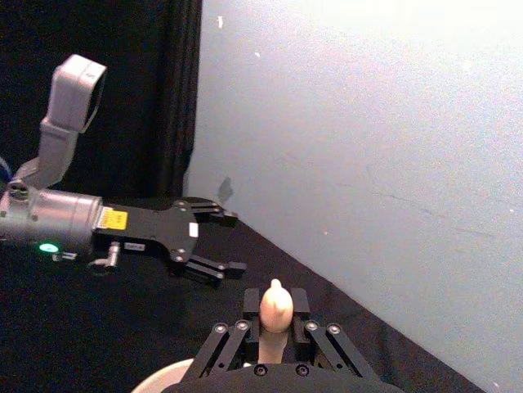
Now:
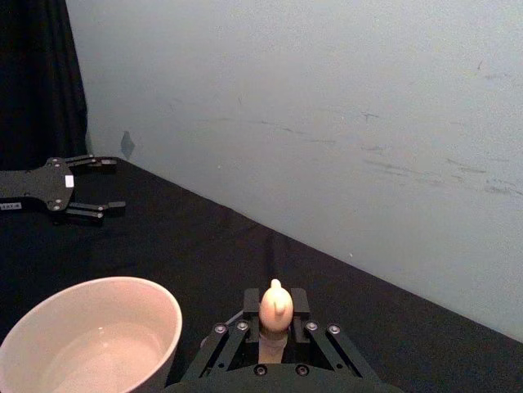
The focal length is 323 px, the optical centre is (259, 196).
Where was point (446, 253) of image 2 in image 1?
out of view
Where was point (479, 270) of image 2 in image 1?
out of view
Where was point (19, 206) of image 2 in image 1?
[142, 248]
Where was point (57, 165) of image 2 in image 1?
[183, 210]
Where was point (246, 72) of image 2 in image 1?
[382, 140]
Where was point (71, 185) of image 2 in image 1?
[195, 235]
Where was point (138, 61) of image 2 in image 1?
[257, 114]
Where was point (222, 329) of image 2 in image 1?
on the gripper
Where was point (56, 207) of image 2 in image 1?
[179, 258]
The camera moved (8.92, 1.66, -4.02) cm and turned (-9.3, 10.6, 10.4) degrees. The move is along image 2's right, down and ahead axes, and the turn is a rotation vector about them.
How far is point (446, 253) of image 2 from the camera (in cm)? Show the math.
In image 1: out of view, so can't triangulate
Estimated depth ≈ 39.8 cm
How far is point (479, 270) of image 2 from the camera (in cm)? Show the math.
In image 1: out of view, so can't triangulate
Estimated depth ≈ 38.0 cm
